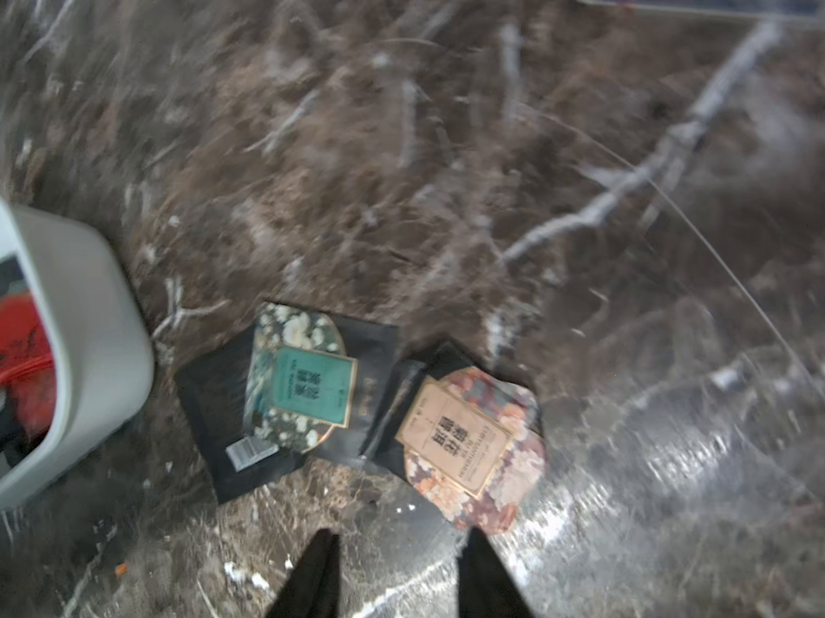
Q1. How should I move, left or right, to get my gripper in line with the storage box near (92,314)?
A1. Left, judging by the image.

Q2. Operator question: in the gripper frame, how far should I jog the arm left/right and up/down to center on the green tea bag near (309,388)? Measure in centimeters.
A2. Shift 5.1 cm left and 3.4 cm down.

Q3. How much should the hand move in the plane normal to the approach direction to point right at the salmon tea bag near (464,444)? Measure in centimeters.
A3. Move 3.5 cm right and 4.3 cm down.

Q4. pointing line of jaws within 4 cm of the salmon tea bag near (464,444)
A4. no

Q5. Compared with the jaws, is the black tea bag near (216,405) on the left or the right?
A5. Left for the black tea bag near (216,405).

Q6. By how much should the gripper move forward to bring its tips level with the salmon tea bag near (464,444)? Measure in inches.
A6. Looks like 3.2 in.

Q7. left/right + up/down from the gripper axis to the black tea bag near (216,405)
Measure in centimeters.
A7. Go 11.7 cm left and 5.8 cm down.

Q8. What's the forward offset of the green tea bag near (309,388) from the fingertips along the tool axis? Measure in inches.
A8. 4.5 in along the approach axis.

